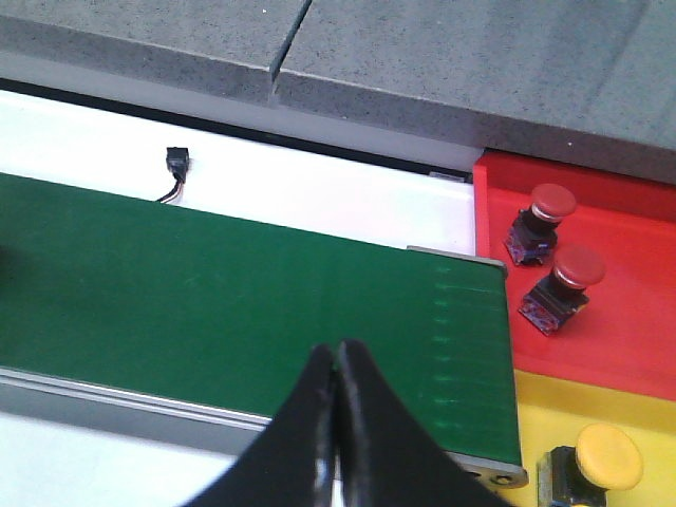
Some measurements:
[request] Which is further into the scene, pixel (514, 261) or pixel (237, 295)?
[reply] Pixel (514, 261).
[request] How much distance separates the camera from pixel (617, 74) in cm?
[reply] ~55.9 centimetres.
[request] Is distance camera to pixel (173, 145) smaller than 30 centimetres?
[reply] No.
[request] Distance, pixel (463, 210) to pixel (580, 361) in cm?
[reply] ~18.0 centimetres.
